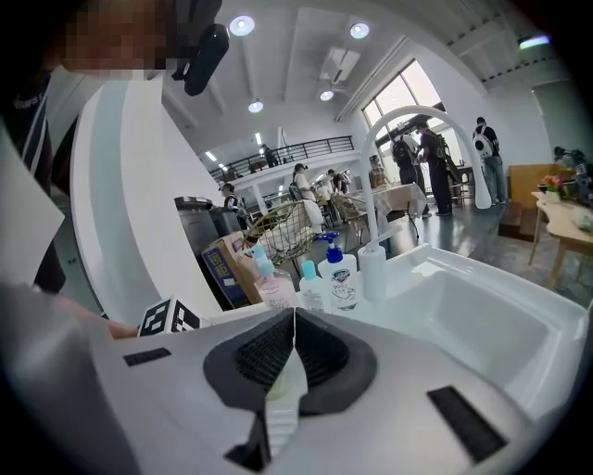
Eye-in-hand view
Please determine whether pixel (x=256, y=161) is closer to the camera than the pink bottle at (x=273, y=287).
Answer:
No
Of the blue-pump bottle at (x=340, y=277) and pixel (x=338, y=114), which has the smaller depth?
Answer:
blue-pump bottle at (x=340, y=277)
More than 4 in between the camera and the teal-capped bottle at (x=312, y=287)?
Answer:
Yes
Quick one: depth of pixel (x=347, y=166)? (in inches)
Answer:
226.7
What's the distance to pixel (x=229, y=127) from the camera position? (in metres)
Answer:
4.330
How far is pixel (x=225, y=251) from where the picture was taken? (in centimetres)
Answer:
72.5
